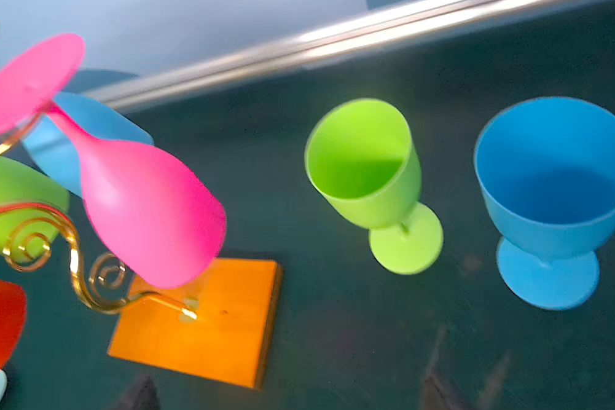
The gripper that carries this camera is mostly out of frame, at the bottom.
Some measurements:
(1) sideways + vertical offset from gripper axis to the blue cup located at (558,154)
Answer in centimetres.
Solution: 19.5 centimetres to the right, 4.0 centimetres down
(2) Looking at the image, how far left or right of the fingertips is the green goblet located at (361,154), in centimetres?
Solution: 7.4 centimetres to the right
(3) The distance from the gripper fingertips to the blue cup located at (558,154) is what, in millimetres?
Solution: 277 millimetres
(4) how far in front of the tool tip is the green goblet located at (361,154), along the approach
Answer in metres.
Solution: 0.266 metres
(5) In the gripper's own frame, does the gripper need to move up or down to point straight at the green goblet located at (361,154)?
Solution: down
